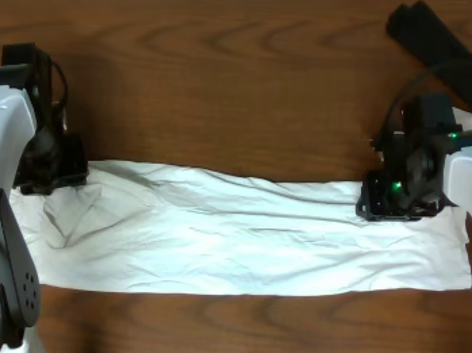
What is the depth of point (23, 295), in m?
0.524
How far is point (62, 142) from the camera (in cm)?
81.2
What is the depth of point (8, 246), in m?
0.500
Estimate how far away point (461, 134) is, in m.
0.681
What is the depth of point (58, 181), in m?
0.824
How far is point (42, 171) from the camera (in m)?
0.800
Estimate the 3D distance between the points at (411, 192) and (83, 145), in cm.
43.5
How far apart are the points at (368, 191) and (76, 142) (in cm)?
39.8
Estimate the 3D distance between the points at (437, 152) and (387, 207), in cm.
17.5
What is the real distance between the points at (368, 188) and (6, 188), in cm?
47.1
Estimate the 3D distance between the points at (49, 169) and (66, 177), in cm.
3.7
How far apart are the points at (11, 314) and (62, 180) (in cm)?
34.0
